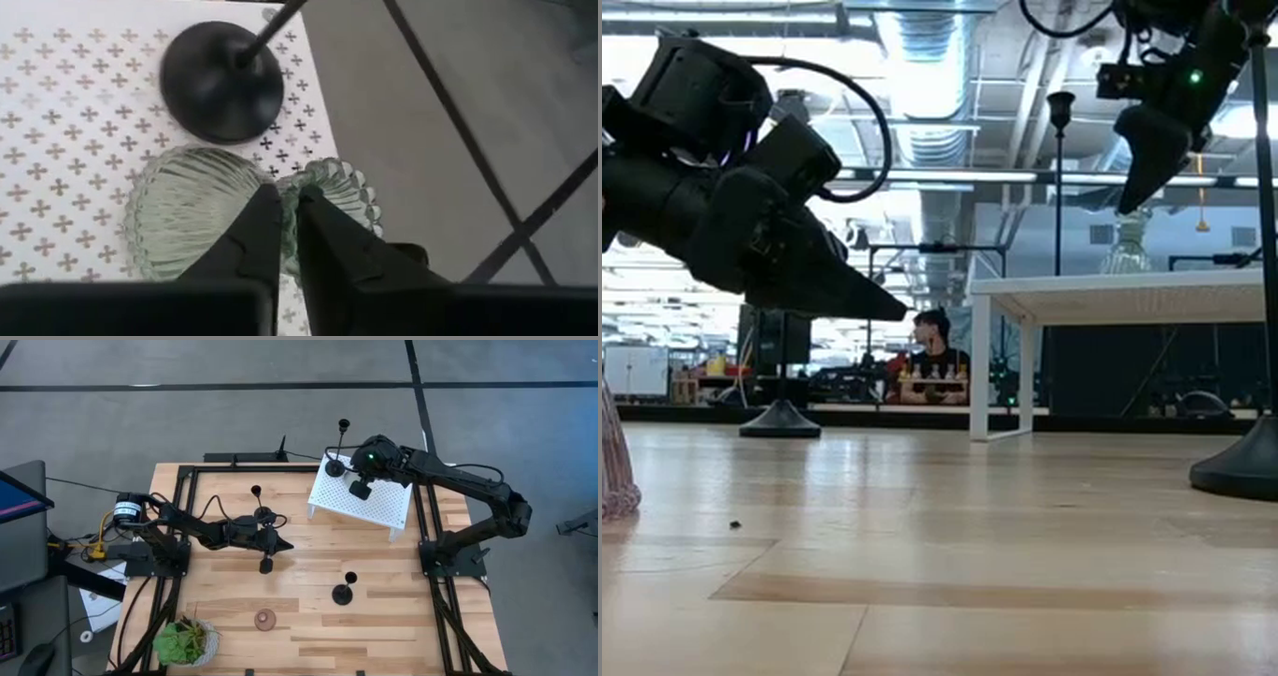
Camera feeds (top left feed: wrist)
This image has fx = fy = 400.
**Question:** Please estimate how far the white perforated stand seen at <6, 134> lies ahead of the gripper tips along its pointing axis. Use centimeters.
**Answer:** Roughly 6 cm ahead of the tips.

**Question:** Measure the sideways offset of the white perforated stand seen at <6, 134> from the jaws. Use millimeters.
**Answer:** Close to 115 mm to the left.

